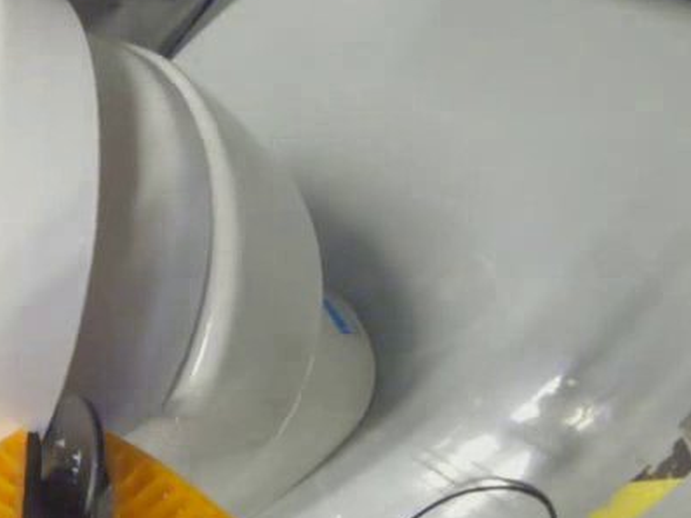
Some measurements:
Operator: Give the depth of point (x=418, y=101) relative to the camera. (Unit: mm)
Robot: 607 mm
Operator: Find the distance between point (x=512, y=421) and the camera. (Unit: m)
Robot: 0.451 m
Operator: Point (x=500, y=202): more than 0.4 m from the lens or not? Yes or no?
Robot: yes
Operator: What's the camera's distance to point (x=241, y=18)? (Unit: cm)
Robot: 78.5 cm
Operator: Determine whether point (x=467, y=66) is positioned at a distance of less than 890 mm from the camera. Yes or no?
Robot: yes
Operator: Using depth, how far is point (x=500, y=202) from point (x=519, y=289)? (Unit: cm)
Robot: 9.6 cm
